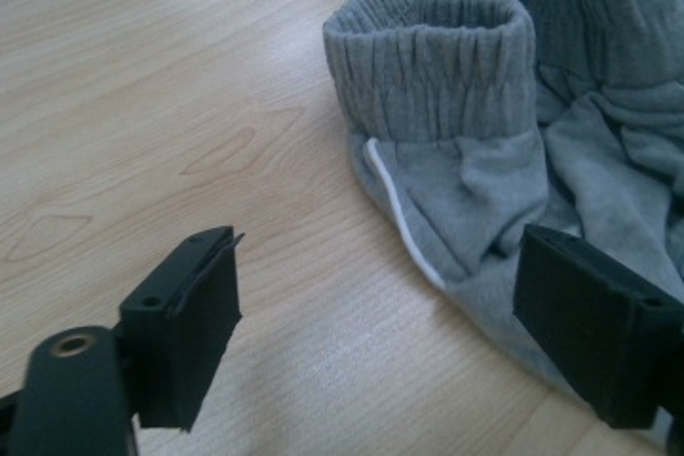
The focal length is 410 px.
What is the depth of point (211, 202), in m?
0.16
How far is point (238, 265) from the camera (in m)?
0.15
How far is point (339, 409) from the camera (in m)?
0.12
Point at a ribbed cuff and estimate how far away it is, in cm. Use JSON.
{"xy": [432, 59], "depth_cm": 14.6}
